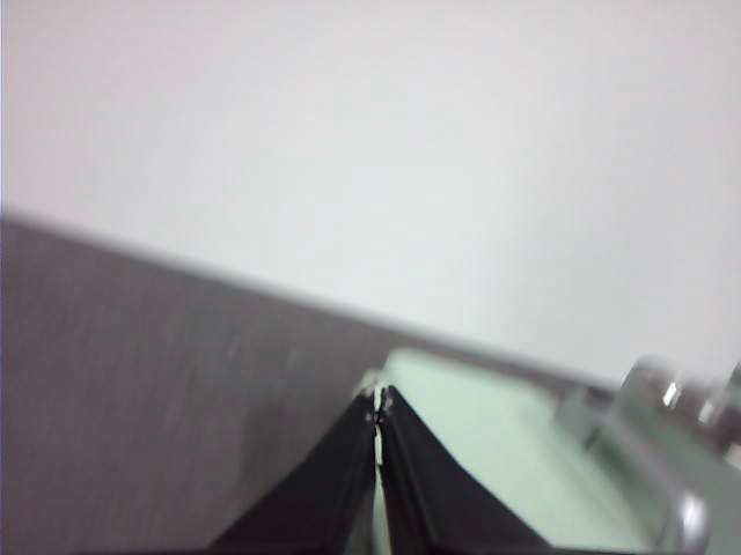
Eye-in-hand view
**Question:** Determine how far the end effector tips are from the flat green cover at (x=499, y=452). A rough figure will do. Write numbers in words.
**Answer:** Two hundred fifty-two millimetres.

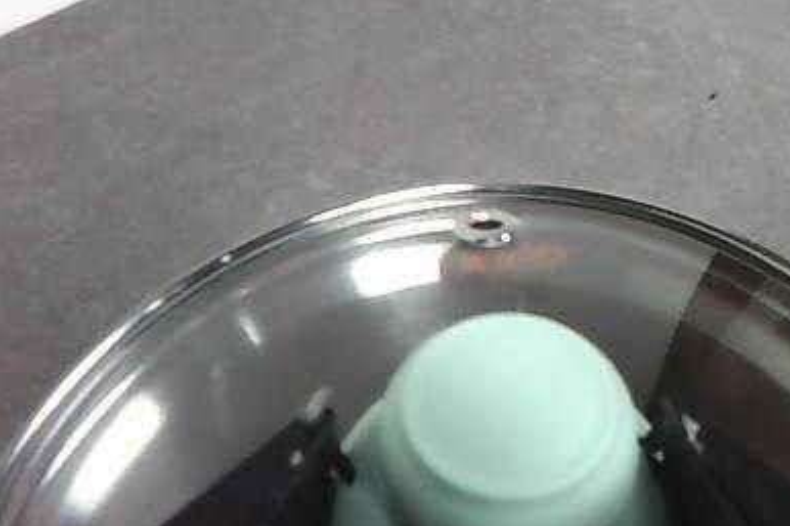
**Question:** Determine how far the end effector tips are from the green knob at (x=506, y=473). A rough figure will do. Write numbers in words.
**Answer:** Eighteen millimetres.

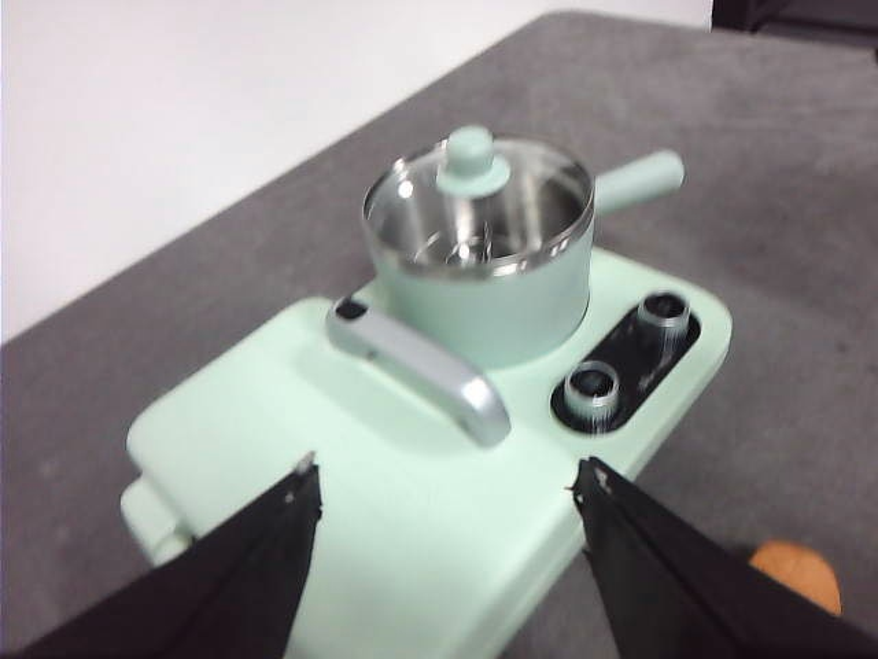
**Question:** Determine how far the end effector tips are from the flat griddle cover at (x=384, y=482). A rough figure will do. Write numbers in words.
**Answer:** Two hundred twenty-five millimetres.

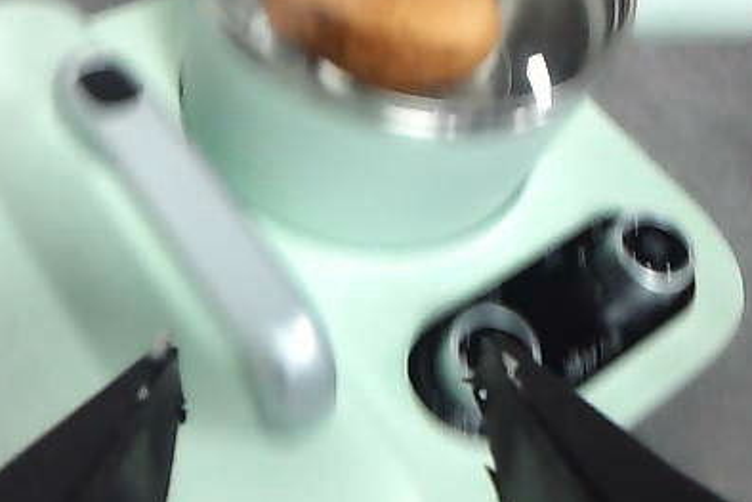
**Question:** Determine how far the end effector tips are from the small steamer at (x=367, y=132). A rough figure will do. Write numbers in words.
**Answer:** One hundred fifty millimetres.

